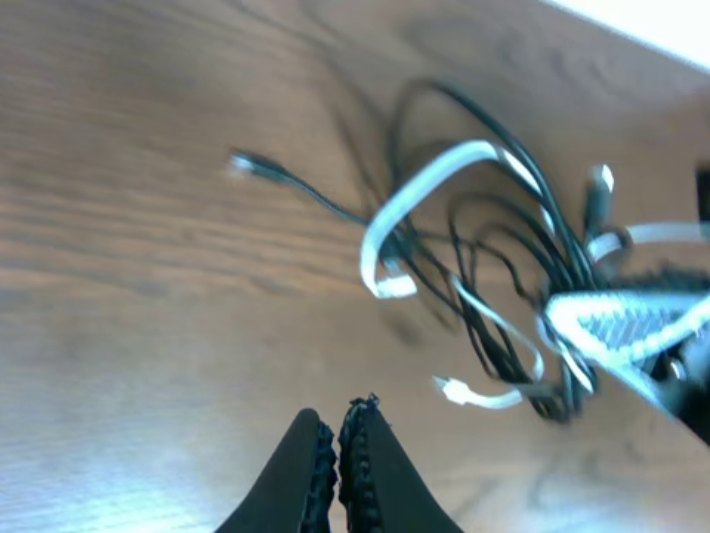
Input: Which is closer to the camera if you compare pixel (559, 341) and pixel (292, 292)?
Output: pixel (559, 341)
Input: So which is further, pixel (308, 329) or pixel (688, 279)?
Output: pixel (308, 329)
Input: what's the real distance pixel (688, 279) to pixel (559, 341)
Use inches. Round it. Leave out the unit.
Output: 3
